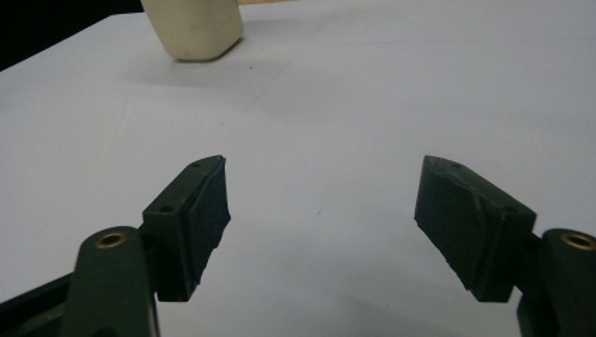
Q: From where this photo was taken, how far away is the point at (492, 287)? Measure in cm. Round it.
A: 7 centimeters
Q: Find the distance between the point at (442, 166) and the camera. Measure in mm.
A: 91 millimeters
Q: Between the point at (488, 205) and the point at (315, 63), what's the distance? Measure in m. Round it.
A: 0.25 meters
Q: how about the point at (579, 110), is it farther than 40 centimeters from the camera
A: nope
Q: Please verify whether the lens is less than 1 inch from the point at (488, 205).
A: nope
